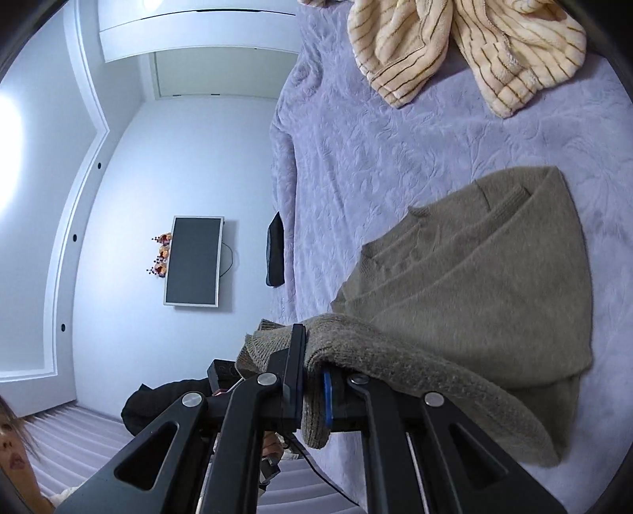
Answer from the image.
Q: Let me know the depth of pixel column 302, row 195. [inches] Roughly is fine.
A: Close to 32 inches.
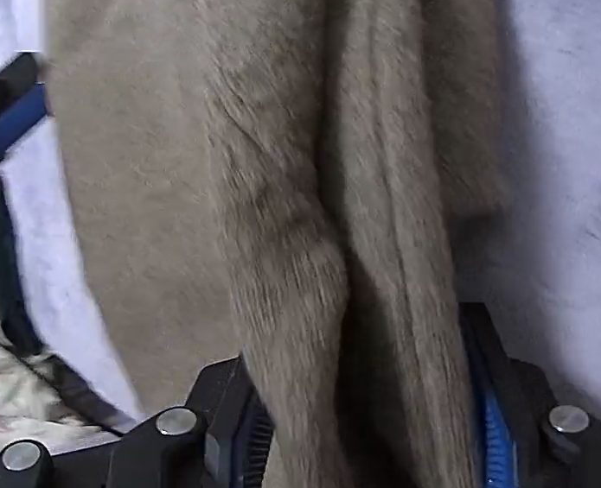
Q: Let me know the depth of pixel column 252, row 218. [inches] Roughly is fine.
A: Close to 4 inches.
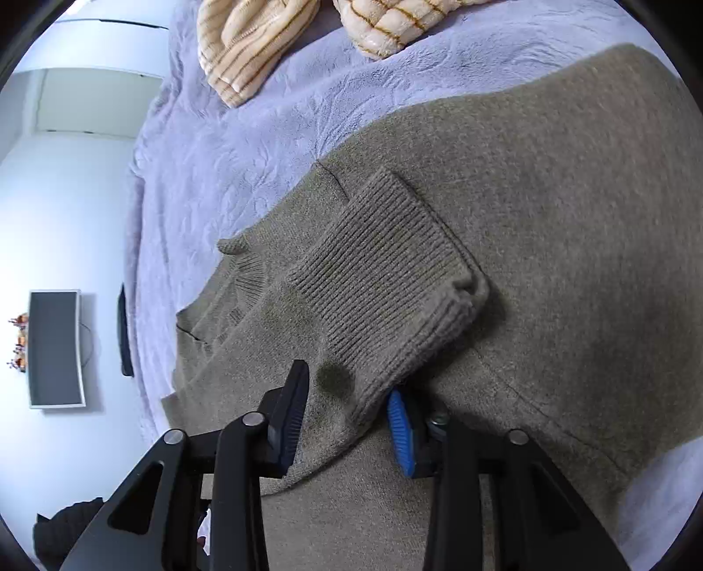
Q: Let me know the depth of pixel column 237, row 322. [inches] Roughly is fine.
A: Close to 8 inches.
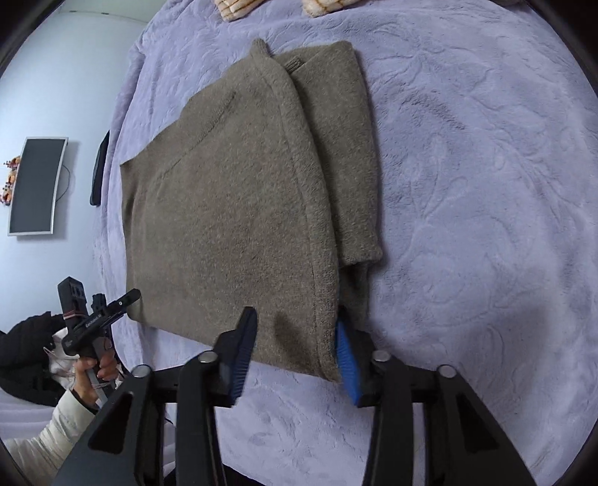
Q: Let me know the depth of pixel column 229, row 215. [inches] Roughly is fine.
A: Close to 7 inches.
